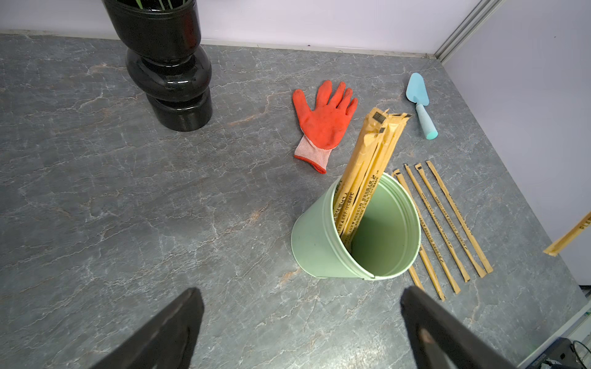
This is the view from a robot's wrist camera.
Of the red glove and the mint-green cup, which do my fingertips lie closer to?

mint-green cup

